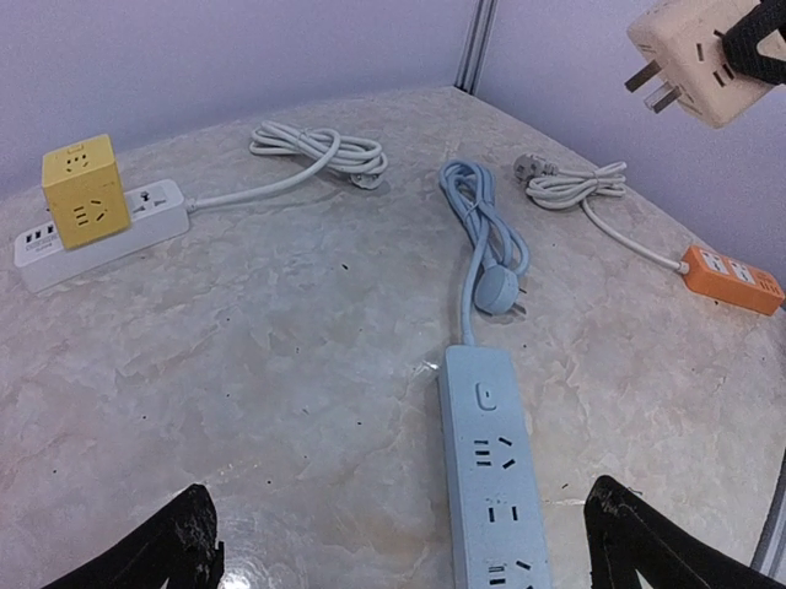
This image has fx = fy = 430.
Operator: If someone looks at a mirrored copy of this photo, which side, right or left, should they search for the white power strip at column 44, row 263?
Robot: Right.
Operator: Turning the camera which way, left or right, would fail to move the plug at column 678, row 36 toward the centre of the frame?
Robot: Left.
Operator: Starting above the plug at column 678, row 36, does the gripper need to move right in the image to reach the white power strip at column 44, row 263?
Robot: No.
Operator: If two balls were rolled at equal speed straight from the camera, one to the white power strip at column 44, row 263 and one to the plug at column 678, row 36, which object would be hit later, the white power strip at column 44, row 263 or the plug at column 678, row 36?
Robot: The white power strip.
